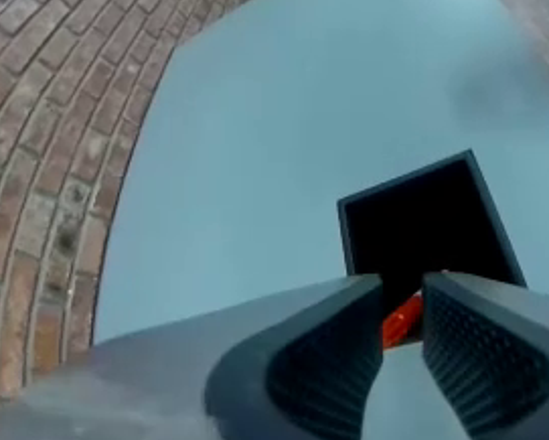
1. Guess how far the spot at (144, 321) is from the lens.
Roughly 0.491 m
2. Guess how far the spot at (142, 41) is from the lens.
Roughly 0.768 m
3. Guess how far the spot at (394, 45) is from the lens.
Roughly 0.337 m
